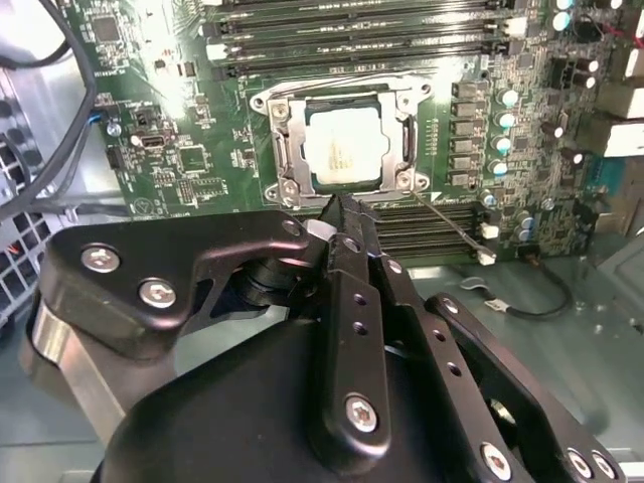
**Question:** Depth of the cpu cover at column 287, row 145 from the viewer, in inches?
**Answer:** 9.1

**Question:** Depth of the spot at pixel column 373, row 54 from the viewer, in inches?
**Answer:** 8.3

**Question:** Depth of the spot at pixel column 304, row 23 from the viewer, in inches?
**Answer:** 8.0

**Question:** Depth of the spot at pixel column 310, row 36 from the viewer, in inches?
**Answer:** 8.1

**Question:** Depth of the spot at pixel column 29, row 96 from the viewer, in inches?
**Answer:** 9.4

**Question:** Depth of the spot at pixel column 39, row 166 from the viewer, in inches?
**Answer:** 10.2

